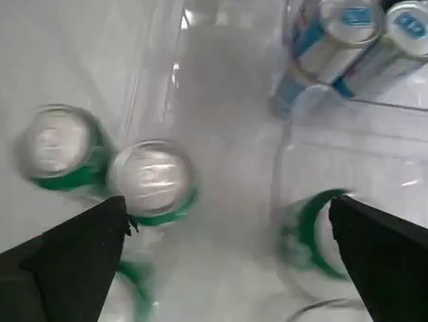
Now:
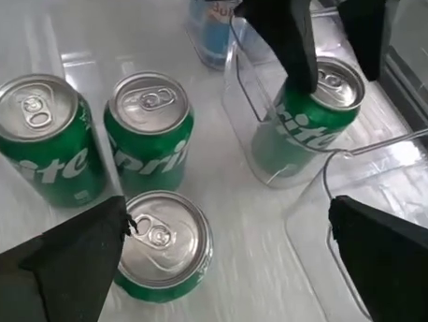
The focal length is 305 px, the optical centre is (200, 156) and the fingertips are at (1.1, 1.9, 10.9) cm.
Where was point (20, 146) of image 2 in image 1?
[50, 180]
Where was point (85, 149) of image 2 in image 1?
[96, 184]
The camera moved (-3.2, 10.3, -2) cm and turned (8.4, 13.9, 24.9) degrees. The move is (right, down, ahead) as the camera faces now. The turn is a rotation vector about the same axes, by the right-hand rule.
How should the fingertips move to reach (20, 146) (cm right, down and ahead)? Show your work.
In image 1: (50, 180)
Lens distortion: small
Without the rotation = (50, 180) rotated by (-8.4, -13.9, -24.9) degrees = (-22, 325)
Parallax in y = 325 - 146 = 179 px
Pixels from centre = 325 - 156 = 169 px
Depth = (focal length * move down - pixels from centre * move ahead) / parallax = (305 * 10.3 - 169 * (-2)) / 179 = (3141.5 - (-338)) / 179 = 3479.5 / 179 = 19.4 cm
Right of the camera ~ -11.6 cm
Down from the camera ~ -0.6 cm
From the fingertips = (right, down, depth) - fingertips = (-11.6, -0.6, 19.4) - (1.1, 1.9, 10.9) = (-12.7, -2.5, 8.5) cm
Between the fingers? no
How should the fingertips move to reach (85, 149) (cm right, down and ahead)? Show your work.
In image 1: (96, 184)
Lens distortion: small
Without the rotation = (96, 184) rotated by (-8.4, -13.9, -24.9) degrees = (37, 301)
Parallax in y = 301 - 149 = 152 px
Pixels from centre = 301 - 156 = 145 px
Depth = (focal length * move down - pixels from centre * move ahead) / parallax = (305 * 10.3 - 145 * (-2)) / 152 = (3141.5 - (-290)) / 152 = 3431.5 / 152 = 22.6 cm
Right of the camera = (x - centre x) * depth / focal length = (85 - 200) * 22.6 / 305 = -8.5 cm
Down from the camera = (y - centre y) * depth / focal length = (149 - 156) * 22.6 / 305 = -0.5 cm
From the fingertips = (right, down, depth) - fingertips = (-8.5, -0.5, 22.6) - (1.1, 1.9, 10.9) = (-9.6, -2.4, 11.7) cm
Between the fingers? no
